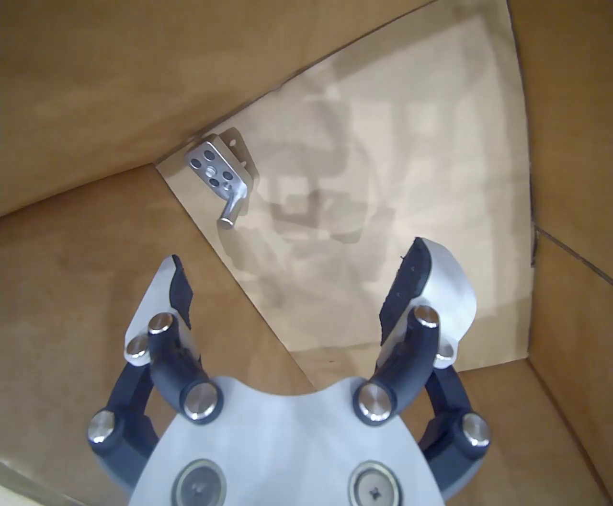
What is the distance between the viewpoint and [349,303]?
0.195 m

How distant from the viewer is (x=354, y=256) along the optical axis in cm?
17.1

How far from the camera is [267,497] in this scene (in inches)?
1.78

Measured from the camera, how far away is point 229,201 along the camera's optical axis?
14.4 cm

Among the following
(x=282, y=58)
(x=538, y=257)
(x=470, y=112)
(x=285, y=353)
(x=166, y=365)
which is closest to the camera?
(x=166, y=365)

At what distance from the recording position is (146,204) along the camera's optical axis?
0.465ft

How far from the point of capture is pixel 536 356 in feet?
0.623

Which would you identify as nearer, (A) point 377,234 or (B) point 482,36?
(B) point 482,36

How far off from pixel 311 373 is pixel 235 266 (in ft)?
0.510

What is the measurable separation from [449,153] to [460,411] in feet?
0.418

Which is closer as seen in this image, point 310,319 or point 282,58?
point 282,58

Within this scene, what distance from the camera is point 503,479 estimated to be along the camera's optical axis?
0.477 ft

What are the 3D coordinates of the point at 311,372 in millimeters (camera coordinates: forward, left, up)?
(251, -18, -137)

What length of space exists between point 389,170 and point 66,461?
0.199 meters

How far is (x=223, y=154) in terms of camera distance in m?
0.131

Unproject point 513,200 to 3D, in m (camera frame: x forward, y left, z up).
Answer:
(0.133, -0.137, 0.030)

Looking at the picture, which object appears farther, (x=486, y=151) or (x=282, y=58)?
(x=486, y=151)

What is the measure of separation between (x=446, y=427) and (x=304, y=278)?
5.19 inches

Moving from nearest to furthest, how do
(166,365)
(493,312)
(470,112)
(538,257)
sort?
1. (166,365)
2. (470,112)
3. (538,257)
4. (493,312)

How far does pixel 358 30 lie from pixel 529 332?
10.43 inches

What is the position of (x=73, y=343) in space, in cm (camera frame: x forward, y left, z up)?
(9.1, 9.1, -3.9)

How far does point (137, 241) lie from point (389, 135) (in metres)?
0.156

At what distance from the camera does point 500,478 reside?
147 millimetres
